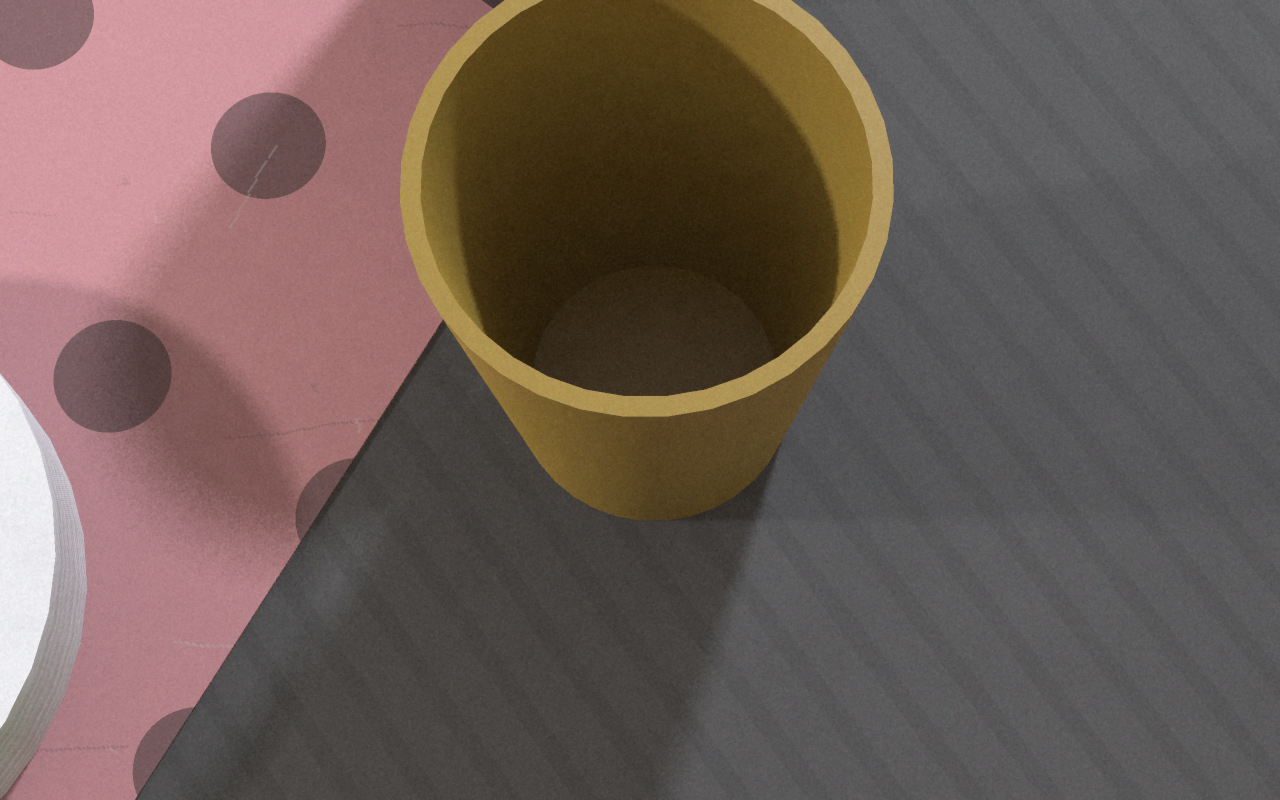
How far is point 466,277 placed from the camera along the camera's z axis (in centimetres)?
40.5

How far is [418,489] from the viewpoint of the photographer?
46.2cm

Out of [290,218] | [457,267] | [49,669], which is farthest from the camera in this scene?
[290,218]

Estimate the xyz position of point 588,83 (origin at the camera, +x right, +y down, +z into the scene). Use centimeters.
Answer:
(-0.8, -5.0, 40.7)

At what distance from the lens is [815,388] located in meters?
0.466

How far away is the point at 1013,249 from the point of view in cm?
47.4

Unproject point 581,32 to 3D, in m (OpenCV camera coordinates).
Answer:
(-0.009, -0.056, 0.393)

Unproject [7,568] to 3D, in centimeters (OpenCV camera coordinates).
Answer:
(-10.6, 2.8, 43.3)

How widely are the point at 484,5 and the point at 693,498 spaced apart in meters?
0.111

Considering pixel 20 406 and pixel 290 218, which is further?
pixel 290 218

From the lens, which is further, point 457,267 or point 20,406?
point 20,406

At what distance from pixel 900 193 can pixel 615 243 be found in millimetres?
57

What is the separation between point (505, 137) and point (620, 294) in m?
0.069

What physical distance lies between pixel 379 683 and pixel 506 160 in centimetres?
10.0

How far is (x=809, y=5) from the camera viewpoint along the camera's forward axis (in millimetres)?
489

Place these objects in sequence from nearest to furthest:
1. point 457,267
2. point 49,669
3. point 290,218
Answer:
1. point 457,267
2. point 49,669
3. point 290,218

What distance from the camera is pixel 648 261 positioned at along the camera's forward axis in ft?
1.535

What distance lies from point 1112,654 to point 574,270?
4.58 inches

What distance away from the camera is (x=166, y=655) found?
0.453m

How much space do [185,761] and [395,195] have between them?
0.110 meters

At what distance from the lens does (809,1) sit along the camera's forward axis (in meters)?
0.489

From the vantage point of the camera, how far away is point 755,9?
1.254 feet
